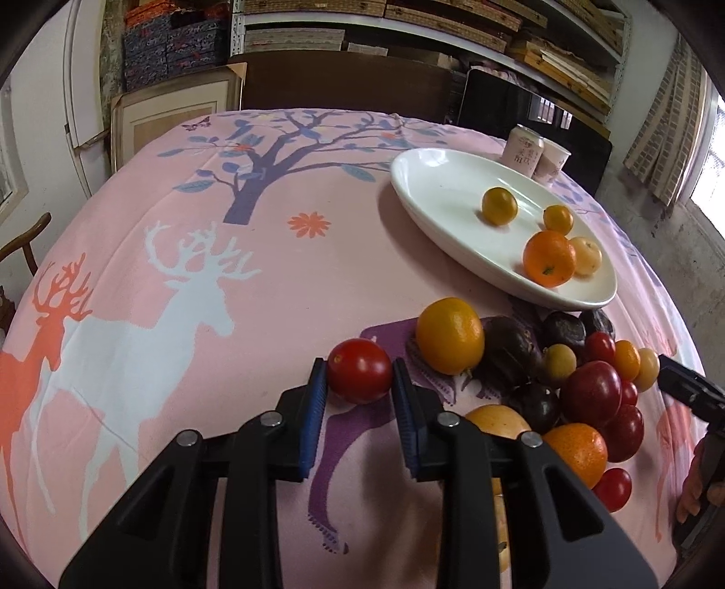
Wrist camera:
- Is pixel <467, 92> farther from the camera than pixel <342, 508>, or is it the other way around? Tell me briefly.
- Pixel <467, 92>.
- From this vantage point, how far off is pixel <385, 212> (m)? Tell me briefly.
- Roughly 0.239 m.
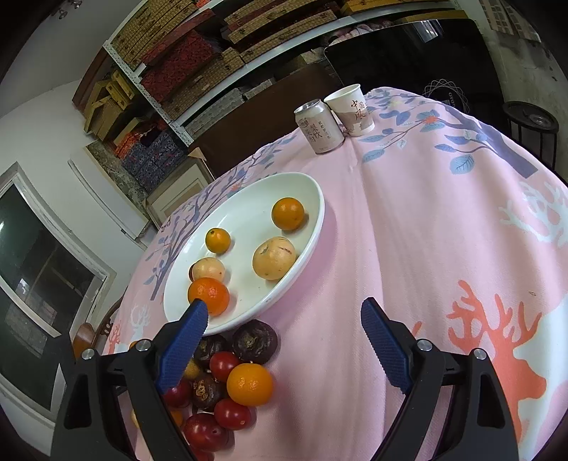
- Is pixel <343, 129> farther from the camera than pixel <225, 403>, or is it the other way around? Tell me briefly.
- Pixel <343, 129>.
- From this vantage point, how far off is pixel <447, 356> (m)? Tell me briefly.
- Roughly 0.060 m.
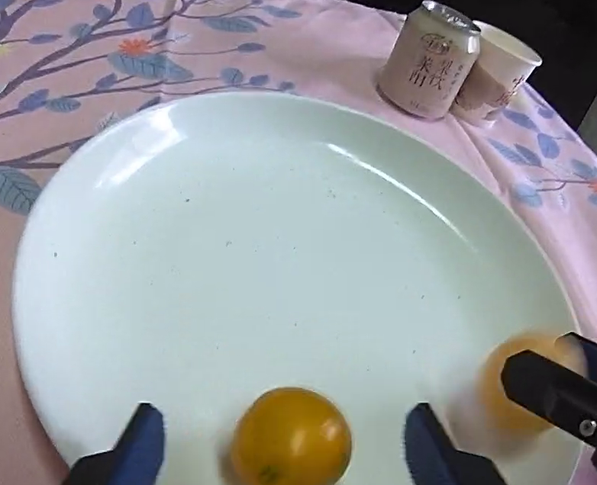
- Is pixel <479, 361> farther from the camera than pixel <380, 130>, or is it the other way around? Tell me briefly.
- Pixel <380, 130>.
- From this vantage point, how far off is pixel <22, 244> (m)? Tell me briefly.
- Roughly 0.149 m.
